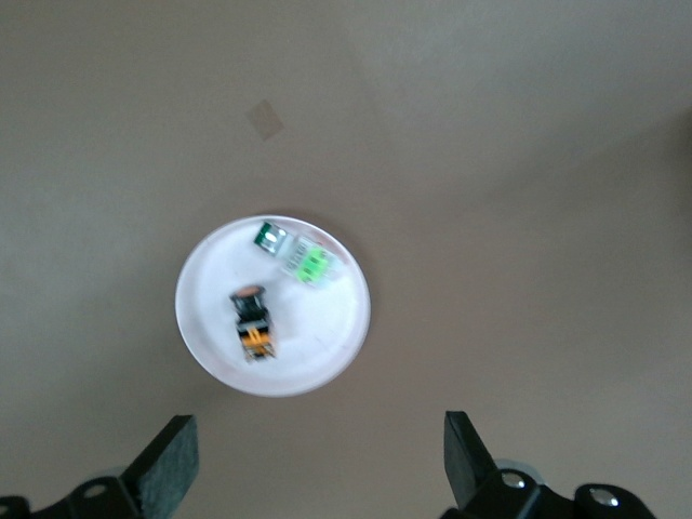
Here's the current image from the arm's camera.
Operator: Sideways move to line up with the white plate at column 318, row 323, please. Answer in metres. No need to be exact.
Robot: Left 0.02 m.
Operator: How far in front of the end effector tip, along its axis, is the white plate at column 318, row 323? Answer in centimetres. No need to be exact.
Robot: 27 cm.
